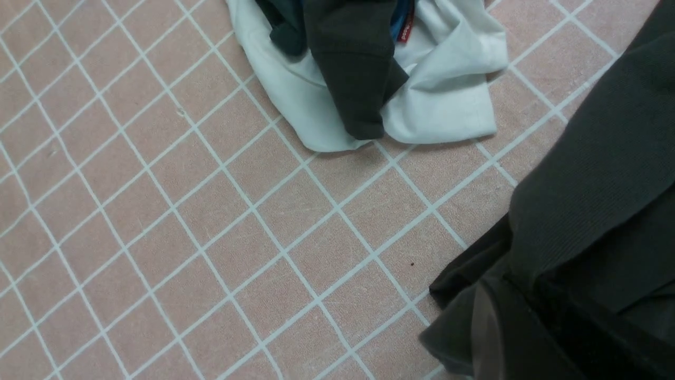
Depth of pixel (11, 43) from the viewer, in centimetres? Answer in a sentence. Answer: The estimated depth of pixel (11, 43) from the camera is 41.6 cm.
quick q: pixel (1, 283) farther from cam than pixel (415, 232)? Return a boolean. Answer: True
Please verify whether the lens is less than 60 cm from pixel (103, 347). Return a boolean. Answer: True
How far is pixel (337, 264) away from pixel (11, 43), in centimetres? Answer in a sentence. Answer: Pixel (337, 264) and pixel (11, 43) sit about 35.2 cm from each other.
Camera-to-pixel (558, 85) range, in centimetres? Answer in a sentence. Answer: The range from the camera to pixel (558, 85) is 29.7 cm.
